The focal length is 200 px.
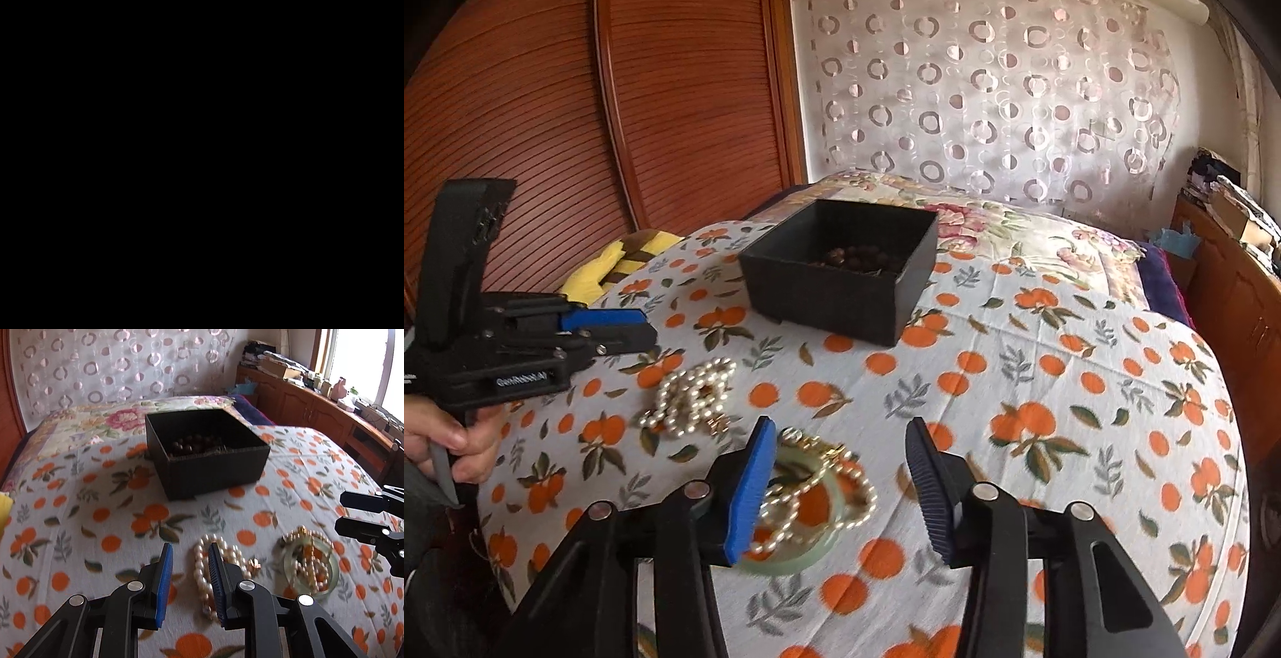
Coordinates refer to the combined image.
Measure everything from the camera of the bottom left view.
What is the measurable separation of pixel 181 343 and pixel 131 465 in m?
1.989

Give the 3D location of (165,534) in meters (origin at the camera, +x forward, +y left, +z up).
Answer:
(0.188, 0.036, -0.041)

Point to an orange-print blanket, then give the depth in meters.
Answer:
(128,525), 0.190 meters

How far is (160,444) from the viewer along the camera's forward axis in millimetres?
197

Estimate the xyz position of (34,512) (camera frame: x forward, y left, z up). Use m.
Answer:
(0.181, 0.215, -0.023)

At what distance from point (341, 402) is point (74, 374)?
2348 mm

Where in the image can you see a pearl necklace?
(205, 570)

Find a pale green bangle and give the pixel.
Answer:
(312, 570)

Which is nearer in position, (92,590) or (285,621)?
(285,621)

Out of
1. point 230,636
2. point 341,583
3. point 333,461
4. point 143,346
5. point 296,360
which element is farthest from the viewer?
point 296,360

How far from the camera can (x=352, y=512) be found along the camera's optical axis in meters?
0.240

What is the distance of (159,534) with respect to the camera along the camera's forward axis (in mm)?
187

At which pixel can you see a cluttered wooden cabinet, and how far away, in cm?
[318,408], 121.0 cm

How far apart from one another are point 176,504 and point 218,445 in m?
0.121

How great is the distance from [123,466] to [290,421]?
167.0cm

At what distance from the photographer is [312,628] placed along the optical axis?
4.9cm

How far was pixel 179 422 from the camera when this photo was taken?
0.925 ft

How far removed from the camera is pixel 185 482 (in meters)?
0.206

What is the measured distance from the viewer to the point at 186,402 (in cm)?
123.6

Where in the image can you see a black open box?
(214, 462)

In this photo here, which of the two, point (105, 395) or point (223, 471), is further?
point (105, 395)

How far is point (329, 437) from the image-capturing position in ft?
3.896
